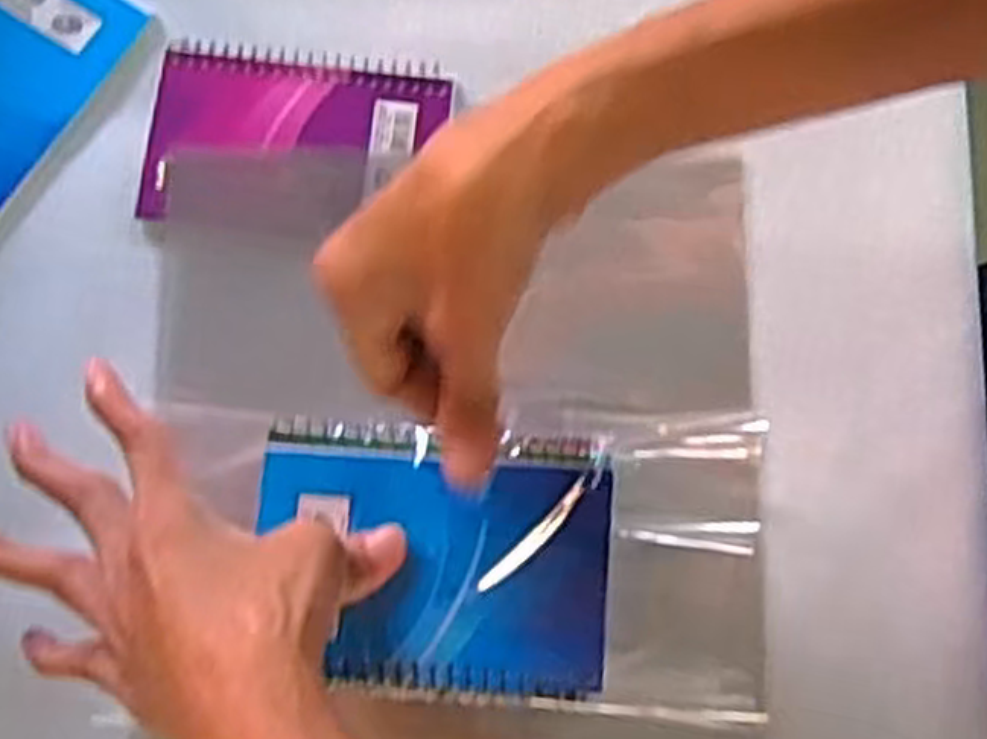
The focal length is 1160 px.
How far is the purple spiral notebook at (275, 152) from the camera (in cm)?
51.9
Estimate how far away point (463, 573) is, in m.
0.431
